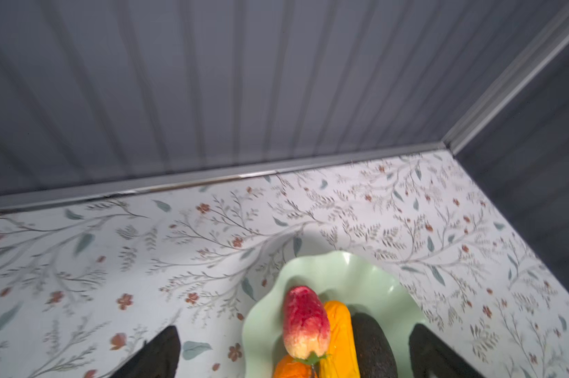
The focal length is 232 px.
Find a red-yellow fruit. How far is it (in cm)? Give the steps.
Position in the image: (304, 321)
Endpoints: (282, 322), (329, 322)
Apparent size = 329 - 282 = 47 px
Actual size ≈ 4.9 cm
Depth = focal length × actual size / apparent size = 232 × 4.9 / 47 = 24.2 cm
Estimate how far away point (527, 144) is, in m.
0.514
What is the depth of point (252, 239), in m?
0.352
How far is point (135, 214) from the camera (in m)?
0.331
